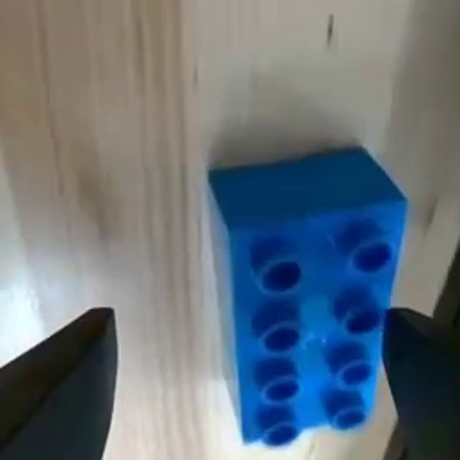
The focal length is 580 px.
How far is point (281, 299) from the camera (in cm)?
10.6
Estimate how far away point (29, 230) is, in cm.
10.9
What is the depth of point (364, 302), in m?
0.110
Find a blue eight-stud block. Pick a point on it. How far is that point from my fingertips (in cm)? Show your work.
Where the fingertips would meet: at (259, 330), depth ≈ 10.9 cm
Blue eight-stud block: at (308, 292), depth ≈ 10.6 cm
Forward = object depth − fingertip depth = 10.6 − 10.9 = -0.3 cm
Right of the fingertips ≈ 0.9 cm
Down from the fingertips ≈ -0.7 cm
Total distance = √(forward² + right² + down²) = √((-0.3)² + 0.9² + (-0.7)²) = 1.2 cm
